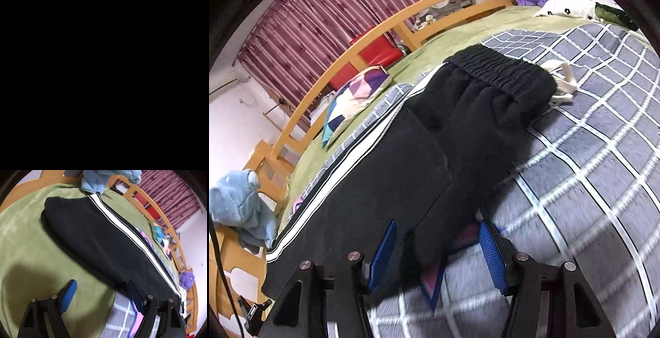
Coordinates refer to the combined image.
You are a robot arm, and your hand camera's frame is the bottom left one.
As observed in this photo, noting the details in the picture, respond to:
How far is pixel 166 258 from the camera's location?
54.8 cm

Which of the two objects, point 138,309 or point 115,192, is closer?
point 138,309

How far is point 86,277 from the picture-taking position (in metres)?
0.102

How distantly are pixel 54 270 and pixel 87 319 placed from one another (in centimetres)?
6.9

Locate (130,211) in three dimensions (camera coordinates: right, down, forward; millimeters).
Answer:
(202, -351, 470)

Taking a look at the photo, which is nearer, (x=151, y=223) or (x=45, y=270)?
(x=45, y=270)

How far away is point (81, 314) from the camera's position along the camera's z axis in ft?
0.238

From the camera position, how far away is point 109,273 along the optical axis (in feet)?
0.438

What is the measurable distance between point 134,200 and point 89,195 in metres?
0.655

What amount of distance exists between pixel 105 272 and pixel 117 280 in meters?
0.026

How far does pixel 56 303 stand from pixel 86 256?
8.5 centimetres

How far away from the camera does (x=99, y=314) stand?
0.273ft

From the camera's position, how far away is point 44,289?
6.6cm

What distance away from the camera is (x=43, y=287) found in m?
0.066

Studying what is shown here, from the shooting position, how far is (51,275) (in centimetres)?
7.5

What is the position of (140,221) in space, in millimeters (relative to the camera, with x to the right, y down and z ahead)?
(287, -293, 499)

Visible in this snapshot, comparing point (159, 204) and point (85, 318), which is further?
point (159, 204)

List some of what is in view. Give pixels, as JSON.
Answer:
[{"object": "green blanket", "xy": [26, 234]}, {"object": "blue plush toy", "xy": [103, 179]}]
